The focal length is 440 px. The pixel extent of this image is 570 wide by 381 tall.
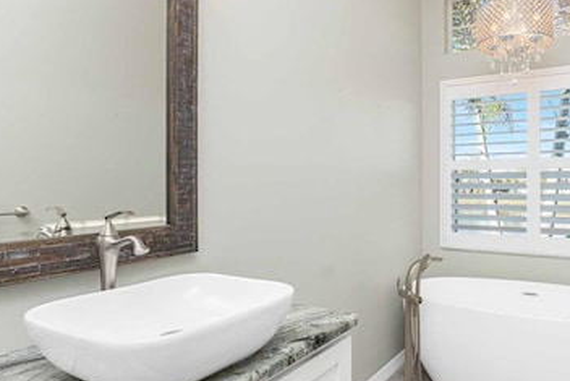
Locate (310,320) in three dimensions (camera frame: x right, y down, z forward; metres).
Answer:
(0.09, 0.38, 1.33)

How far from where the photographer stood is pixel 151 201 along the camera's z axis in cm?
150

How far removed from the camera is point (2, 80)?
1.20 m

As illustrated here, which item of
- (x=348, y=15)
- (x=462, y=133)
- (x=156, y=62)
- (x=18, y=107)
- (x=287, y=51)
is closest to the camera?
(x=18, y=107)

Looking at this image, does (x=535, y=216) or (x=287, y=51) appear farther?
(x=535, y=216)

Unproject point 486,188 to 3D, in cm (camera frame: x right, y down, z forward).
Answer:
(145, -1, 294)

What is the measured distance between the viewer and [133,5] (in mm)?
1450

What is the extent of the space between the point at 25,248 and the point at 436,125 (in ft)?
8.86

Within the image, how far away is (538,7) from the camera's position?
2050 mm

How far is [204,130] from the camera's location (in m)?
1.65

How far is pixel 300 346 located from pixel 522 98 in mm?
2518

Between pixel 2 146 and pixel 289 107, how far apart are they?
1063 mm

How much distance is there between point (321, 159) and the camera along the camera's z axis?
2.17 metres

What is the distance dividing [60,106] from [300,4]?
1176mm

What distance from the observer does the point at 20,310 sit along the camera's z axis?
1225mm

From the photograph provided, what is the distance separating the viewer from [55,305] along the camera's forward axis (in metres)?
1.09

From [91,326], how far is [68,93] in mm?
616

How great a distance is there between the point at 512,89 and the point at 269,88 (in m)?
1.90

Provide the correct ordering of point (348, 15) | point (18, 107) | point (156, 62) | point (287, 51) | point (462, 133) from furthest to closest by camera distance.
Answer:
point (462, 133) → point (348, 15) → point (287, 51) → point (156, 62) → point (18, 107)

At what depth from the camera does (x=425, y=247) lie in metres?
3.21

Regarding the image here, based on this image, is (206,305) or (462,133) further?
(462,133)

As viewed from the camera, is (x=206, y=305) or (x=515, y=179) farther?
(x=515, y=179)

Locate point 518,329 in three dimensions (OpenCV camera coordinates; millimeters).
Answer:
(1183, 706, 2048)
